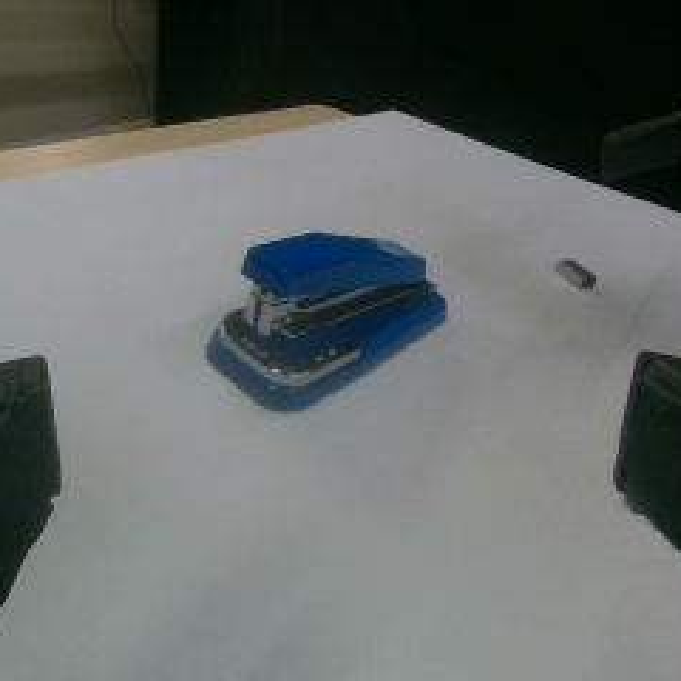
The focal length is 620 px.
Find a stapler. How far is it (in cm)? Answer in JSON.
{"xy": [344, 302], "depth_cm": 28.8}
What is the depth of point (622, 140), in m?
0.27
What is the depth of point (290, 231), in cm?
40.2
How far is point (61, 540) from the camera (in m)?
0.20
